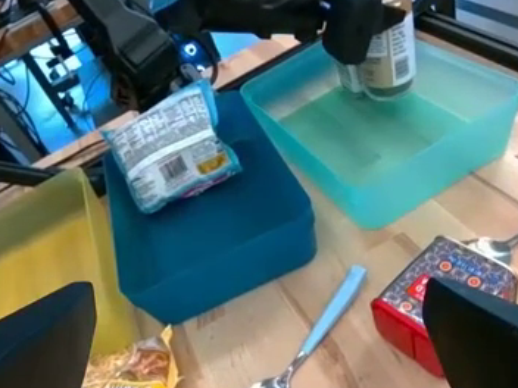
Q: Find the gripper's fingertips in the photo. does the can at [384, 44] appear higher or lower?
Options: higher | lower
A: higher
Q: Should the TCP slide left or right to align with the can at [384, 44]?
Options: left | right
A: right
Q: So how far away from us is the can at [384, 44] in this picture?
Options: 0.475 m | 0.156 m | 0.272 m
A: 0.475 m
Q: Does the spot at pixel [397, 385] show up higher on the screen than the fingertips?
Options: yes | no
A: no
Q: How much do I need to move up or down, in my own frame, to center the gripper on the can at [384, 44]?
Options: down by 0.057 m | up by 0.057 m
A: up by 0.057 m
